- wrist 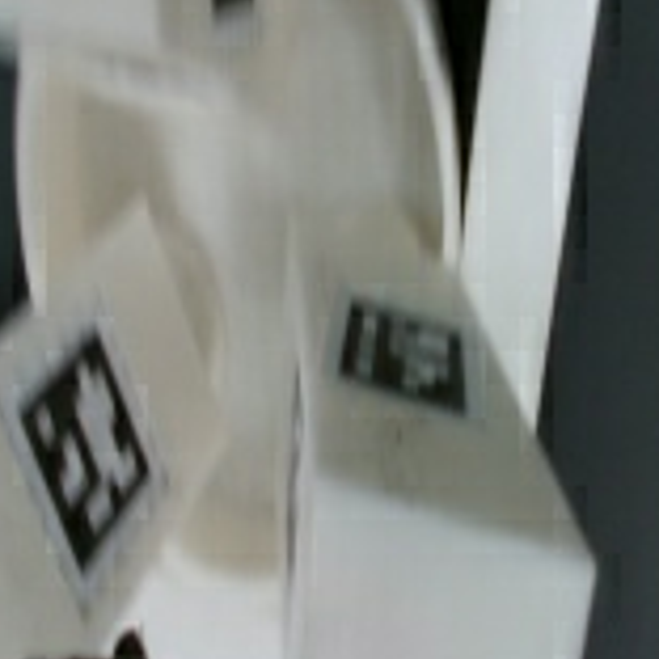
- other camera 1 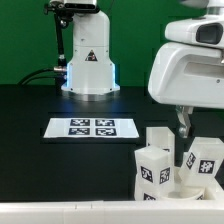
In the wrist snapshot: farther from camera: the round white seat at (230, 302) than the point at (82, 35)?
Yes
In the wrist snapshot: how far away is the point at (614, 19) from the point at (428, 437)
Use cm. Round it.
9
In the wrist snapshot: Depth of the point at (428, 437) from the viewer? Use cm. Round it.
9
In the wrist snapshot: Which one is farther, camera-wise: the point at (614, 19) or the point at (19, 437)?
point at (614, 19)
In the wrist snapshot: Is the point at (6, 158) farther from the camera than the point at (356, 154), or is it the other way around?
point at (6, 158)
